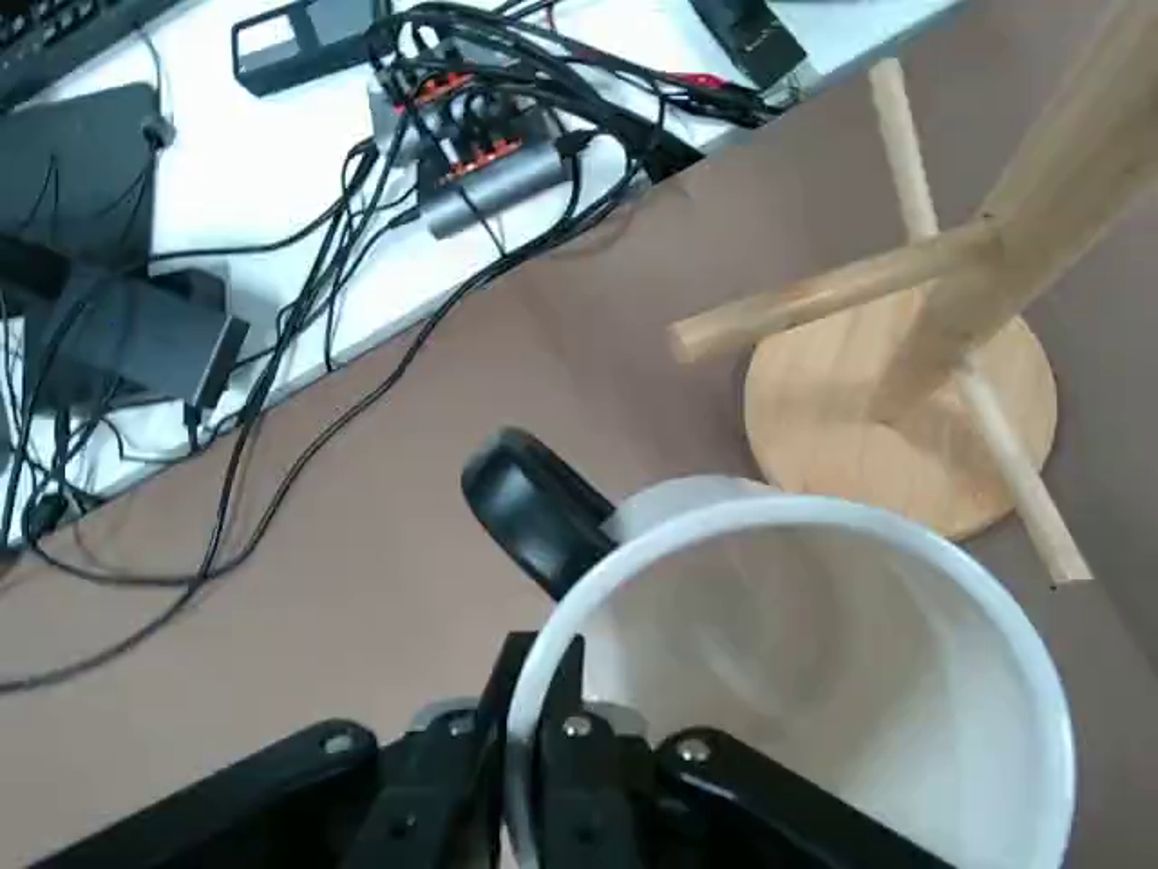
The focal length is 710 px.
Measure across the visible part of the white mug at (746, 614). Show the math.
Actual size ≈ 12.3 cm
Edges: (467, 496), (1073, 753)
Size in the image = √((1073 - 467)² + (753 - 496)²) = 658 px
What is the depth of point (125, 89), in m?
0.546
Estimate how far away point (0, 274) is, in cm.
48.5
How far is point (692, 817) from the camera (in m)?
0.099
